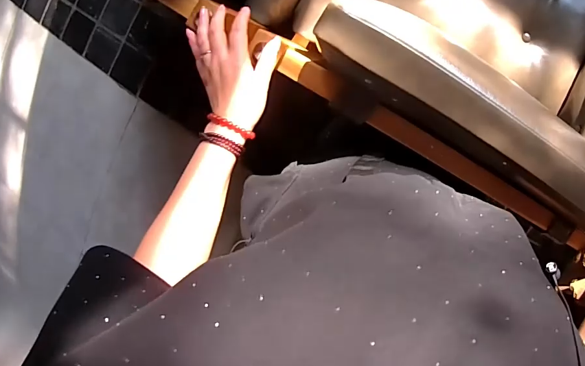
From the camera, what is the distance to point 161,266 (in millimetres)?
391

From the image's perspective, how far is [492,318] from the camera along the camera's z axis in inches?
8.14

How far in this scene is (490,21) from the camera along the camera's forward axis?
761mm

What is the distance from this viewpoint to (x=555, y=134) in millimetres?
443

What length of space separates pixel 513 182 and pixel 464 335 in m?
0.36

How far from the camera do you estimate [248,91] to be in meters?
0.45

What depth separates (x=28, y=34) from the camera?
1325mm

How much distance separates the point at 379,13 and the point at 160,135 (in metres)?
1.15

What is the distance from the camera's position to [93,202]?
152.0cm

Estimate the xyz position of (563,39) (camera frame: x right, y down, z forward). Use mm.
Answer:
(658, -327, 759)

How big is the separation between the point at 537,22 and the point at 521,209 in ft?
1.76

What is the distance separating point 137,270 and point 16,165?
1588 millimetres

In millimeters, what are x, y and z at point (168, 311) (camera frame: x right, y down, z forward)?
(-75, 79, 224)

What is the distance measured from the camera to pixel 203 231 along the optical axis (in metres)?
0.42

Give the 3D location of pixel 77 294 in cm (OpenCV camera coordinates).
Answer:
(-17.0, 9.4, 27.6)

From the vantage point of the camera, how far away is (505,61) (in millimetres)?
783
